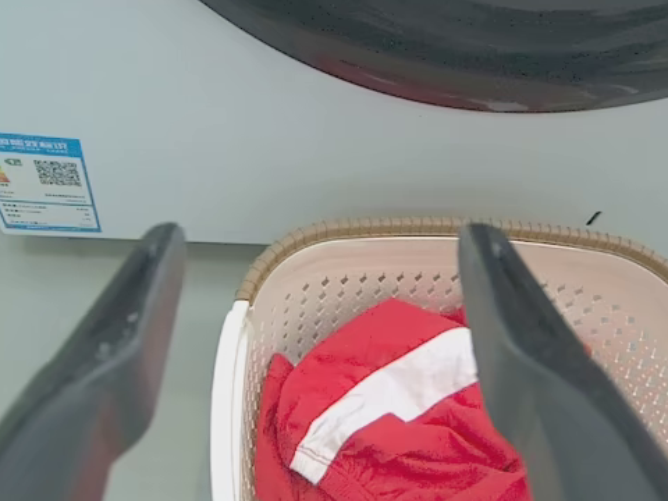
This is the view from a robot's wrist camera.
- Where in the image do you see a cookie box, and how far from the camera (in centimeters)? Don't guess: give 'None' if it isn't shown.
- None
- Any basket in view?
- yep
